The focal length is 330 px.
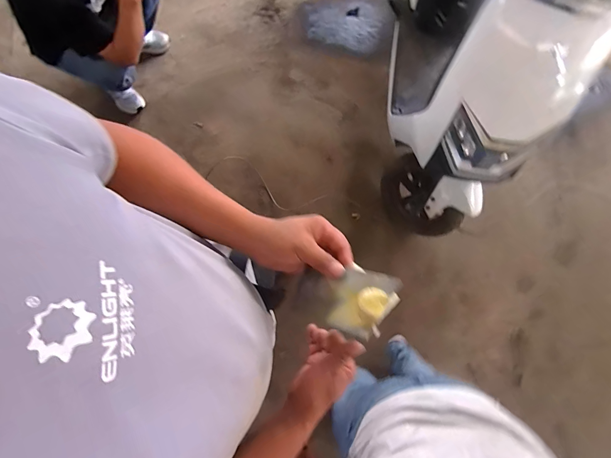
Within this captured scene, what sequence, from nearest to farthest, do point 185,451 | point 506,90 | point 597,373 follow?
point 185,451 < point 506,90 < point 597,373

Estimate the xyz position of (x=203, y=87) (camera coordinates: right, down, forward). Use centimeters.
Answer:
(-50.5, -69.6, 162.7)

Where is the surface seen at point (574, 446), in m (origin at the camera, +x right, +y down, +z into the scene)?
(1.018, 0.823, 1.249)

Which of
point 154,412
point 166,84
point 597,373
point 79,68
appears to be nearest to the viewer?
point 154,412

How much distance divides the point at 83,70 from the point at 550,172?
6.908ft

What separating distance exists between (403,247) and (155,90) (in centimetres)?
148.4

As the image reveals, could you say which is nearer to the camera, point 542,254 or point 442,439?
point 442,439

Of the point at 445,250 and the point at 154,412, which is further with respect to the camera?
the point at 445,250

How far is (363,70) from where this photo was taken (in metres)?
1.752

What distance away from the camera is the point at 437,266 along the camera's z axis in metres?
1.538

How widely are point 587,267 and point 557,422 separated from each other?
0.687 metres

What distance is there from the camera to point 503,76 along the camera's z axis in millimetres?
967

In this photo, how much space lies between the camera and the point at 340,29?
1.811m

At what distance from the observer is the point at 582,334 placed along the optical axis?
1.371m

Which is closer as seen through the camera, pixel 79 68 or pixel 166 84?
pixel 79 68

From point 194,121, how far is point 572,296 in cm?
191.5

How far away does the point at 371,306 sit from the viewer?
37.9 cm

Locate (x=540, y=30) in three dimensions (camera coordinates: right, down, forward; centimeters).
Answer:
(60.5, -51.1, 84.8)

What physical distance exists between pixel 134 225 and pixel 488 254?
63.53 inches

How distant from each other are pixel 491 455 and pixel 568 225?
4.783ft

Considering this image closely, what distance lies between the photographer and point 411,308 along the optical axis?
1.522 metres

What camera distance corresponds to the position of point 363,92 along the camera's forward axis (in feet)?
5.673

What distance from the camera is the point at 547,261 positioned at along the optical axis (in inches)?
59.69
